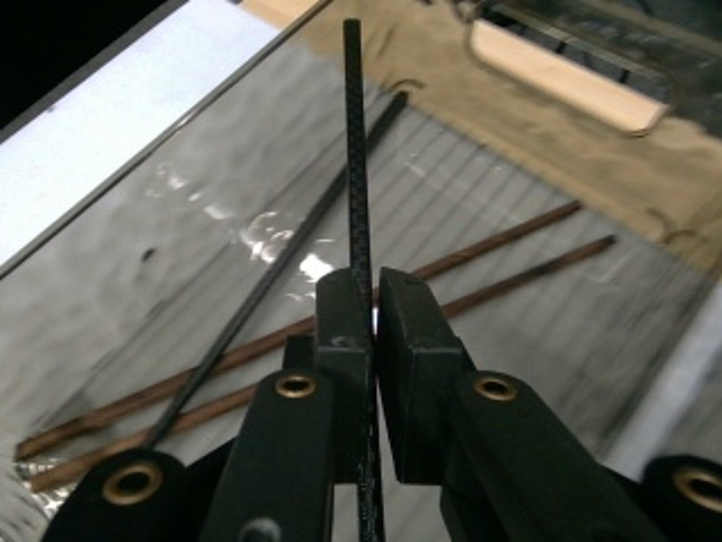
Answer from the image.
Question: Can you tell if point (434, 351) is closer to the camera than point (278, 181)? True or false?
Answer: True

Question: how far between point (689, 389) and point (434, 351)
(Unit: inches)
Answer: The estimated distance from point (434, 351) to point (689, 389) is 6.4 inches.

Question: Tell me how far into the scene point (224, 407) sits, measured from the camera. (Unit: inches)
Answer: Point (224, 407) lies at roughly 7.3 inches from the camera.

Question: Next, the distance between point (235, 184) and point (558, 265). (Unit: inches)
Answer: The segment joining point (235, 184) and point (558, 265) has a length of 5.5 inches.

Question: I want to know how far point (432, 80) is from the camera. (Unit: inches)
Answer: The distance between the camera and point (432, 80) comes out to 9.8 inches.

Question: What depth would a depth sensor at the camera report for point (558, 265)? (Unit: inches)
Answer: In this image, the depth of point (558, 265) is roughly 8.3 inches.

